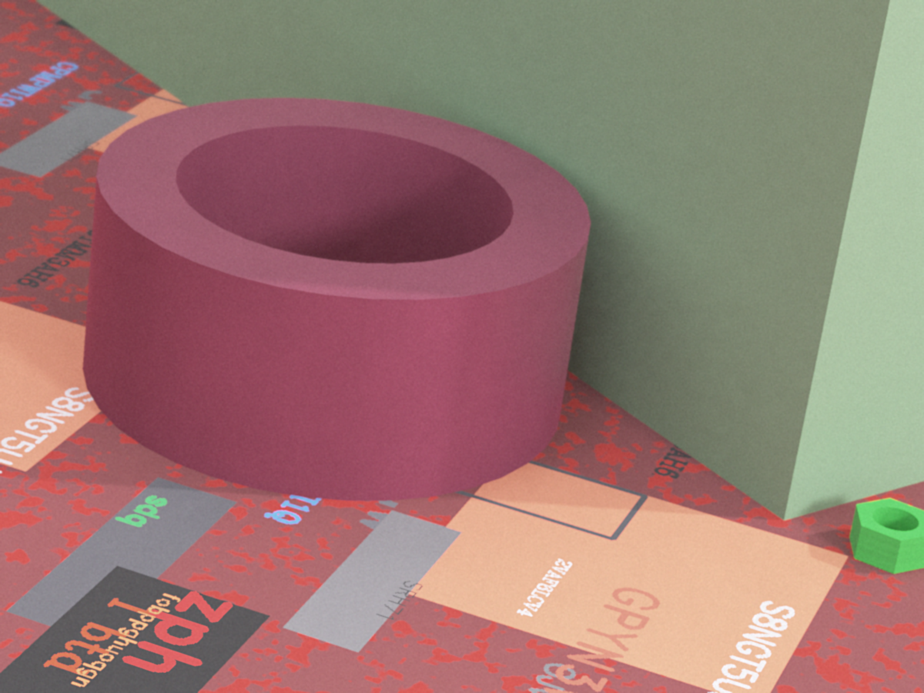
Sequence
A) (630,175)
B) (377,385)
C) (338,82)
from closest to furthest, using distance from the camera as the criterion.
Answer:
(377,385)
(630,175)
(338,82)

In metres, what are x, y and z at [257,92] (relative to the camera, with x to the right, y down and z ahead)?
(-0.056, -0.069, 0.745)

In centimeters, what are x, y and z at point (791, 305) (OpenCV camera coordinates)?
(7.1, -0.9, 58.8)

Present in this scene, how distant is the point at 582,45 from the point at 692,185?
1.84 inches

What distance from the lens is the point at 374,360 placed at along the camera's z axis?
57.1 centimetres

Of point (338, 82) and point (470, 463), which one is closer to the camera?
point (470, 463)

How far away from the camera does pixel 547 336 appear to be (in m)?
0.60

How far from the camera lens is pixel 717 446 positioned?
24.22 inches

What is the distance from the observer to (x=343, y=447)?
0.58 metres

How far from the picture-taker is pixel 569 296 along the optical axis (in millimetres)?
601

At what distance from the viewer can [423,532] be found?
0.58 metres

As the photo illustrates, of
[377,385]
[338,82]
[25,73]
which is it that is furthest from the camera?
[25,73]

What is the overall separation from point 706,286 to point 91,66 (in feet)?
0.84

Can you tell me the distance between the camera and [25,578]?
54.1 cm

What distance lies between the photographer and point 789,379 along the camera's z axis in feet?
1.94

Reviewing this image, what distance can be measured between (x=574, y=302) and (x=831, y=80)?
3.16 inches

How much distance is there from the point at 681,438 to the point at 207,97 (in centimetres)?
20.7

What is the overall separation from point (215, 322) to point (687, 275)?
0.363 feet

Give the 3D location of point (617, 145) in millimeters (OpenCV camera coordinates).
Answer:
(36, -46, 625)

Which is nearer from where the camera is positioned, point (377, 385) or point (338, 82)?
point (377, 385)

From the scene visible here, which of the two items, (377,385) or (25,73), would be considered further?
(25,73)

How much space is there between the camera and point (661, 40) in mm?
607

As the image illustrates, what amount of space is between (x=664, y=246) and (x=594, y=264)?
26mm
